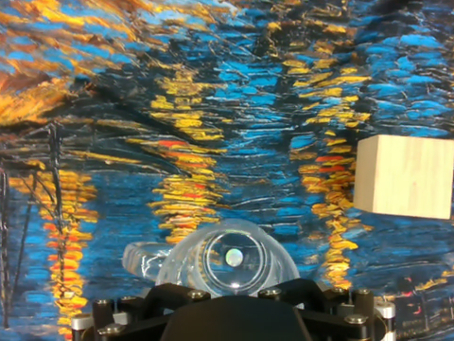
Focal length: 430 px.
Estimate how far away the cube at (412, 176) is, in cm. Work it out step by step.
True size: about 7.5 cm
Edge pixels: (356, 172), (452, 179)
Size in the image = sqrt((452 - 356)^2 + (179 - 172)^2) = 96 px
Distance from the camera = focal length * true size / size in the image = 430 * 7.5 / 96 = 33.6 cm
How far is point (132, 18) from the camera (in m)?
0.39
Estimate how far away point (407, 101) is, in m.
0.39
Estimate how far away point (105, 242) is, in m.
0.39
